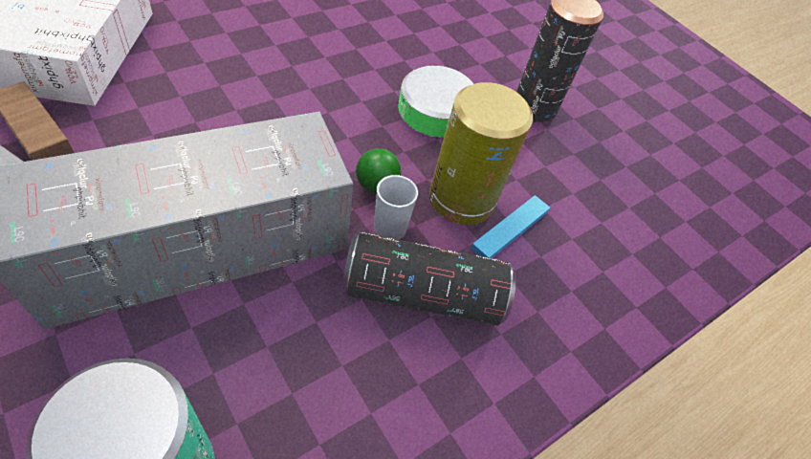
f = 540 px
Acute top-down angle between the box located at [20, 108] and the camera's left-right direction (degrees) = 48
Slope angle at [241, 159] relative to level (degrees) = 0
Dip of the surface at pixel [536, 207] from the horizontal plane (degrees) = 0
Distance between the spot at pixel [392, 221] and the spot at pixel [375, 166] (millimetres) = 58
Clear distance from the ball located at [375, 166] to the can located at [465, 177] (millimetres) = 31
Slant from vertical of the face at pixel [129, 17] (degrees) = 0
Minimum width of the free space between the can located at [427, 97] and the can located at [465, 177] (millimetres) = 51
